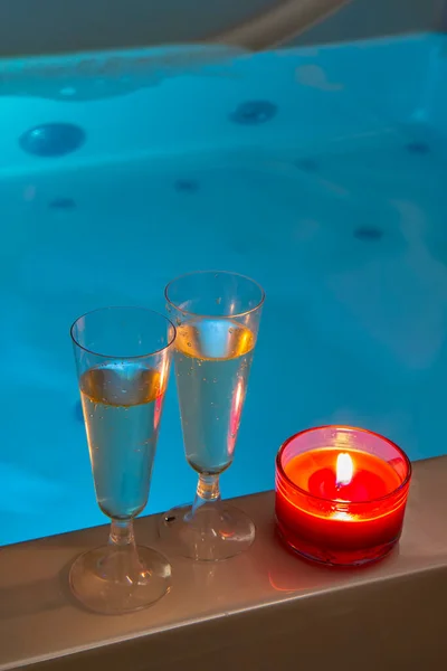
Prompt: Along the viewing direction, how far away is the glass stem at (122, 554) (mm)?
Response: 703

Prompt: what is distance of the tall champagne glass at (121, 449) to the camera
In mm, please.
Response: 654

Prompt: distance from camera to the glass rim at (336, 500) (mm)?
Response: 712

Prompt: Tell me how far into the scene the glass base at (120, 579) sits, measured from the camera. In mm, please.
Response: 698

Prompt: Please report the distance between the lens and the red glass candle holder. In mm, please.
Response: 725

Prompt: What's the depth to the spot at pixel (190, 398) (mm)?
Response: 697

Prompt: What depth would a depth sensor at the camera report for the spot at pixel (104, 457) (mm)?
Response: 659

